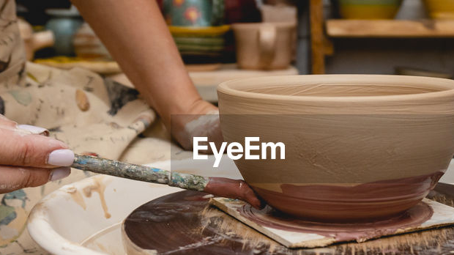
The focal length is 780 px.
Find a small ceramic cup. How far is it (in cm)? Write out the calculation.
Pixel: (194, 5)
Opposite edges: (161, 6), (225, 4)
Size in the image = √((225 - 161)² + (6 - 4)²) = 64 px
True size ≈ 9.1 cm
Distance = focal length · true size / size in the image = 780 · 9.1 / 64 = 110.9 cm
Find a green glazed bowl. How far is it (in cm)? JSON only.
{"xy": [367, 0], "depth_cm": 119.3}
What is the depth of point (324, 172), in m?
0.541
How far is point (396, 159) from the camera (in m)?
0.540
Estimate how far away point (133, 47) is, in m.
0.824
